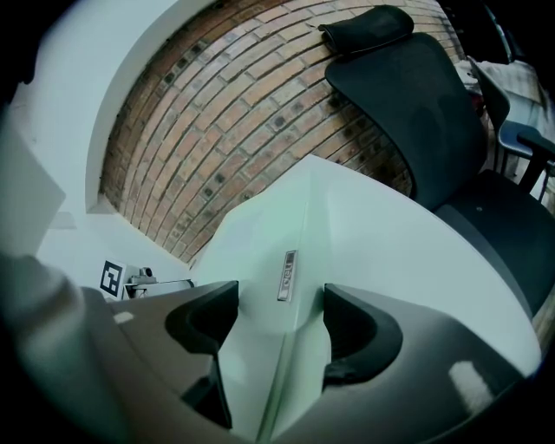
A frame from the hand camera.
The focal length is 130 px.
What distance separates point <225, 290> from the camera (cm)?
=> Estimated at 7.2 centimeters.
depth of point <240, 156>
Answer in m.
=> Close to 0.415 meters.
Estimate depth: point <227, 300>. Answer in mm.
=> About 72 millimeters from the camera.
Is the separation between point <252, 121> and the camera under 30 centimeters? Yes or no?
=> No.
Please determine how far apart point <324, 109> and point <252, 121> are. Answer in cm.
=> Close to 24.2 centimeters.
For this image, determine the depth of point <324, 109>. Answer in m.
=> Around 0.349 meters.
